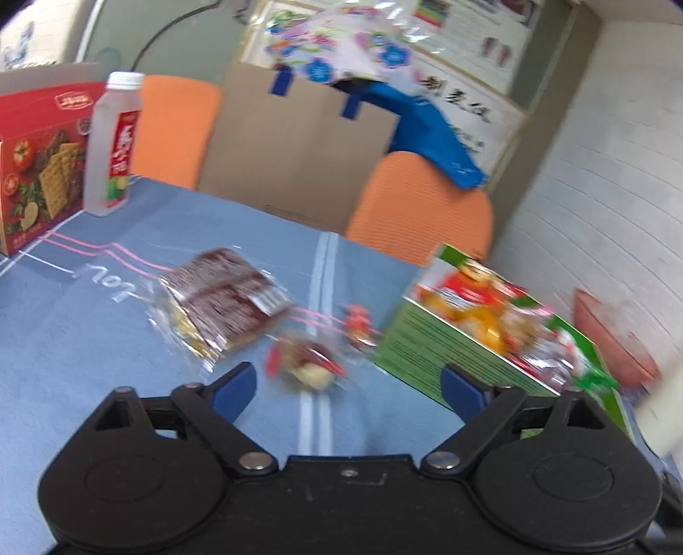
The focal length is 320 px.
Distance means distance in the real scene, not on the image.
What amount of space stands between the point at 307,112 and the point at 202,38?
0.53 meters

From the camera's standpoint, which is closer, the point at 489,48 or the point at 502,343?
the point at 502,343

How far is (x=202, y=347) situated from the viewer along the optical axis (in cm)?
18.6

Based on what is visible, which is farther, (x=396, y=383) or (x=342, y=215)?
(x=342, y=215)

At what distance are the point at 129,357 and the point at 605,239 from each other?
0.94 metres

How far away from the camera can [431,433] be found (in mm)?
221

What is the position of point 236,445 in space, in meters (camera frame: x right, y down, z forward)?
(-0.027, 0.036, 0.065)

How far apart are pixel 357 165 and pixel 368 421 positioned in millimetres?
642

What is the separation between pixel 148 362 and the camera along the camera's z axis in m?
0.17

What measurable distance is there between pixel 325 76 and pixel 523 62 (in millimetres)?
686

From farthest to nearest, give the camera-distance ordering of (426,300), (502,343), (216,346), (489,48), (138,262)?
(489,48) > (426,300) > (502,343) > (138,262) > (216,346)

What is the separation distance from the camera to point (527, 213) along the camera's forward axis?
95.6cm

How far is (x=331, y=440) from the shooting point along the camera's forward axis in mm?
187

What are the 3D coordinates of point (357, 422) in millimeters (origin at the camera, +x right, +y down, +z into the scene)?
(4, 89, 207)

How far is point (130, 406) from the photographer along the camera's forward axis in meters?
0.07

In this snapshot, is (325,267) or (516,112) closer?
(325,267)

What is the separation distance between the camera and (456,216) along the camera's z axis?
2.304ft

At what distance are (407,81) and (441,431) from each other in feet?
2.63

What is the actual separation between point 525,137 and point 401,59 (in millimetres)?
506

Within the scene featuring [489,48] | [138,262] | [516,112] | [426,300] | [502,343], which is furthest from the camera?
[516,112]

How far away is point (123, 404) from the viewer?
7.5 cm

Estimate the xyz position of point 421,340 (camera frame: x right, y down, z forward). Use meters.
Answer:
(0.052, 0.035, 0.232)

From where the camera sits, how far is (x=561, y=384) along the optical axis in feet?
0.72
